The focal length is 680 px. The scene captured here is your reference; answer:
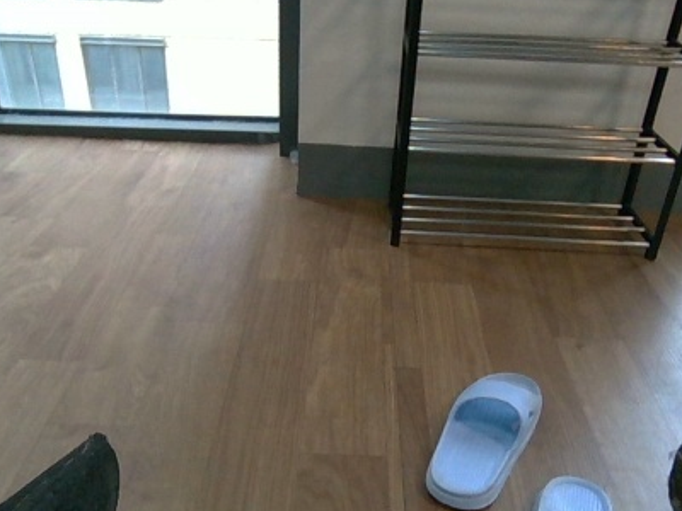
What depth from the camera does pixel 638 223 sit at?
1401mm

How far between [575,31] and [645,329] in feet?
2.03

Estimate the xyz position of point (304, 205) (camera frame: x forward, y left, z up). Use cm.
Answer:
(145.8, 7.8, 10.4)

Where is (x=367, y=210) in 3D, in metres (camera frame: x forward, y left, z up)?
(1.438, -0.055, 0.092)

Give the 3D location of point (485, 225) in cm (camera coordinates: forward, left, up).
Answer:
(137.9, -28.8, 5.7)

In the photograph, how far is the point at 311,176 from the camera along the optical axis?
150.1 centimetres

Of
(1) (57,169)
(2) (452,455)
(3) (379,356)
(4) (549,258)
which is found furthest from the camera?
(1) (57,169)

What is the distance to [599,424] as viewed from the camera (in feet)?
2.76

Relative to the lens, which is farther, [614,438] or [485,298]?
[485,298]

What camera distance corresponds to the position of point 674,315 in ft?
3.54

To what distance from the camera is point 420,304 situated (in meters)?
1.09

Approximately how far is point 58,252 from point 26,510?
125.1 cm

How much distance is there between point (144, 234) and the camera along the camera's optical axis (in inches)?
51.41

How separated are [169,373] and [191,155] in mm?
929

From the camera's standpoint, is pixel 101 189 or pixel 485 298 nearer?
pixel 485 298

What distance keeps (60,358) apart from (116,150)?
936 mm

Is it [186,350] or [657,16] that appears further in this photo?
[657,16]

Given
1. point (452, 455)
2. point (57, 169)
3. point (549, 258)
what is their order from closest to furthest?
point (452, 455) < point (549, 258) < point (57, 169)

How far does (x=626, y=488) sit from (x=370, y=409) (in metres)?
0.31

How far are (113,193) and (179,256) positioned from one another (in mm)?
363

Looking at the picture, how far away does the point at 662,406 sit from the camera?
0.88 m

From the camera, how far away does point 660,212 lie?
1.46 metres

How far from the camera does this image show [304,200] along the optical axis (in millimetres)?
1478
